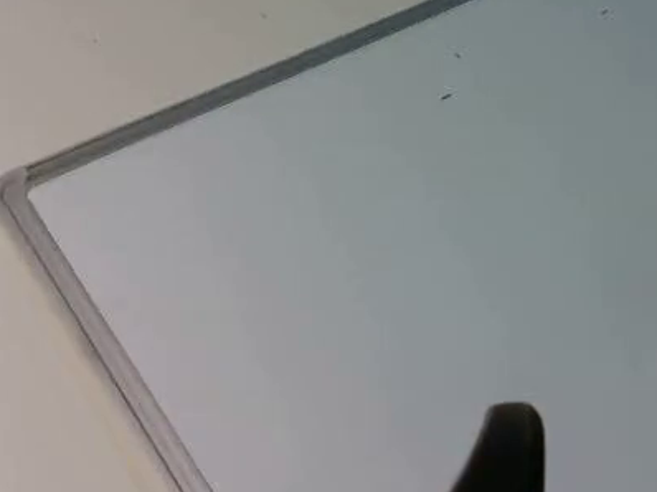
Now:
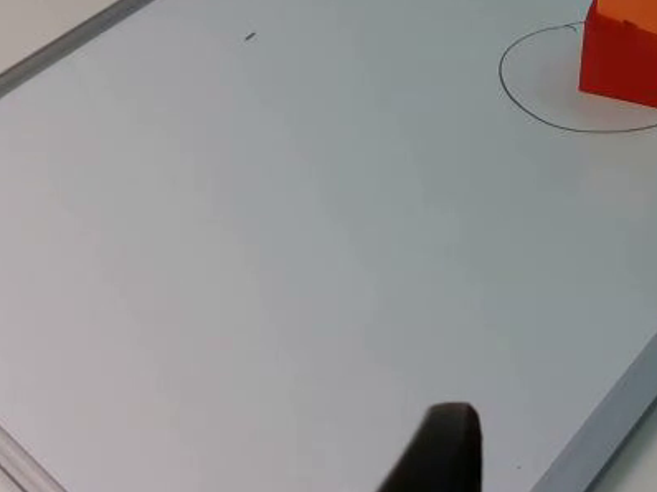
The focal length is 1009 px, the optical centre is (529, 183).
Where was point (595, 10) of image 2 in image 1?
out of view
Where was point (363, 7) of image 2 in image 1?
[553, 90]
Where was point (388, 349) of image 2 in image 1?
hidden
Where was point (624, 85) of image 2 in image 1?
out of view
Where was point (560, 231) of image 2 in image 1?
out of view
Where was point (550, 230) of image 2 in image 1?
out of view
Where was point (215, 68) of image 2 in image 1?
[409, 122]
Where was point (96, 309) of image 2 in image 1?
[268, 329]
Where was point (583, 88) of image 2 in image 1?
out of view
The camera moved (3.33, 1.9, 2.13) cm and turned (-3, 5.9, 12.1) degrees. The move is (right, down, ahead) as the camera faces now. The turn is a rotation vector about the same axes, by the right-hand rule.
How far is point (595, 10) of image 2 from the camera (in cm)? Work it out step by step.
Same point in image 1: out of view, so can't triangulate
Estimated depth ≈ 50.1 cm
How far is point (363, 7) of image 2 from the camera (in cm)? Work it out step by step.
Same point in image 1: (553, 90)
Lens distortion: small
With the camera's turn undone = (553, 90) rotated by (3, -5.9, -12.1) degrees = (424, 44)
Parallax in x = 424 - 363 = 61 px
Pixels from centre = 424 - 529 = -105 px
Depth = (focal length × move right - pixels from centre × move ahead) / parallax = (1009 × 3.33 - (-105) × 2.13) / 61 = (3359.97 - (-223.65)) / 61 = 3583.62 / 61 = 58.7 cm
